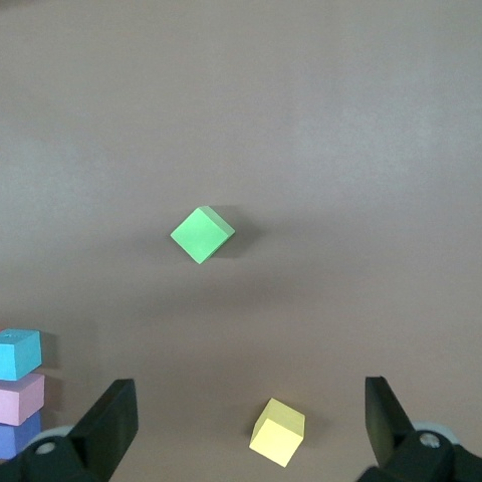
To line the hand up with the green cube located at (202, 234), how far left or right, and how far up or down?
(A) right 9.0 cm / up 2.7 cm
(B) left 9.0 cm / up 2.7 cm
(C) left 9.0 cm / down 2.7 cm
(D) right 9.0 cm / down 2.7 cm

B

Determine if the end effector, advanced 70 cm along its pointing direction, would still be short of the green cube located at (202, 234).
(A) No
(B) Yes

A

